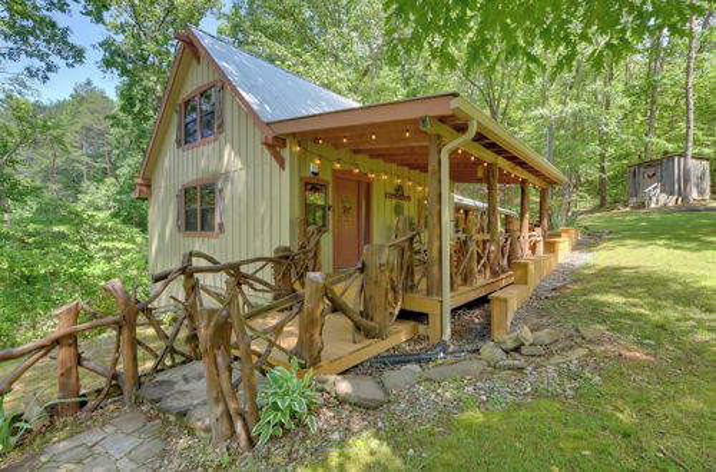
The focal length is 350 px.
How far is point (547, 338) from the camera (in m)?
3.709
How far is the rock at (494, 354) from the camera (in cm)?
350.2
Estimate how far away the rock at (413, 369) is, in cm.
347.5
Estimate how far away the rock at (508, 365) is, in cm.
322.7
